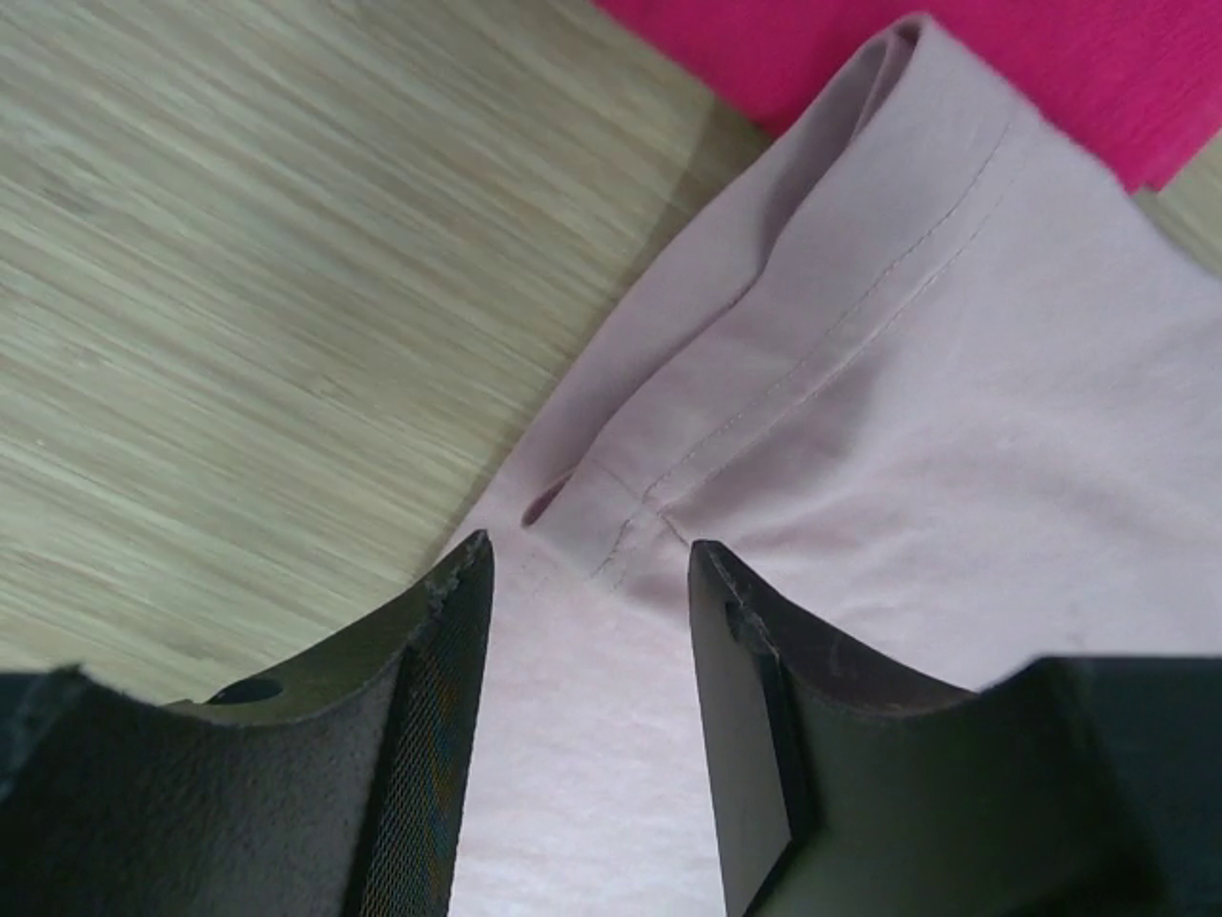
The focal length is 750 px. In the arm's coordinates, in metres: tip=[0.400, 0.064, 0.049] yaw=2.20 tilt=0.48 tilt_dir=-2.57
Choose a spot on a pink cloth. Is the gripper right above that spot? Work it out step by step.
Pink cloth: pixel (1121, 71)
Going straight down, the gripper lands at: (593, 499)
Gap right in the picture ≈ 0.094 m
Gap up in the picture ≈ 0.088 m
Picture right, in the arm's axes = (cos(yaw), sin(yaw)) = (cos(2.20), sin(2.20)) = (-0.589, 0.808)
Picture up, in the arm's axes = (-sin(yaw), cos(yaw)) = (-0.808, -0.589)
Move = gap right × picture right + gap up × picture up = 0.094 × (-0.589, 0.808) + 0.088 × (-0.808, -0.589) = (-0.126, 0.024) m
New position = tip + move = (0.400, 0.064) + (-0.126, 0.024) = (0.274, 0.088) m
Length of the move = √((-0.126)² + 0.024²) = 0.128 m
Lined up (within 0.02 m)? 0.128 ≥ 0.02, so no
